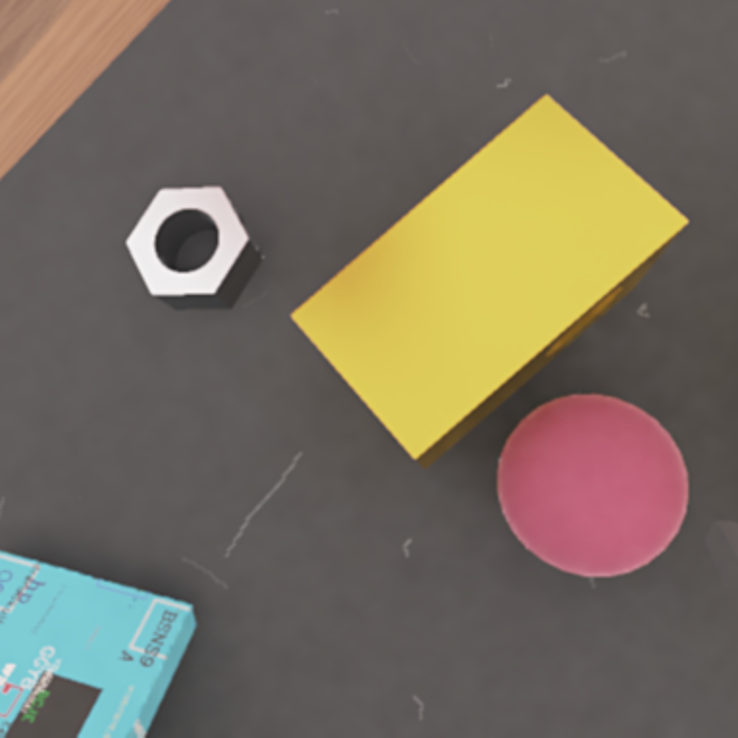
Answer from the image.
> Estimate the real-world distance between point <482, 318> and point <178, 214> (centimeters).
About 10 cm.
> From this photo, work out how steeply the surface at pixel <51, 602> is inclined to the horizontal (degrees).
About 38 deg.
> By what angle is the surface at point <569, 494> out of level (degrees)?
About 23 deg.
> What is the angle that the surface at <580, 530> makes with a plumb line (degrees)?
About 55 deg.
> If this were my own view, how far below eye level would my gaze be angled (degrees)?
About 77 deg.
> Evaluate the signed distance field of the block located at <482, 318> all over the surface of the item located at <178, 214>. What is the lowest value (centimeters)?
About 3 cm.
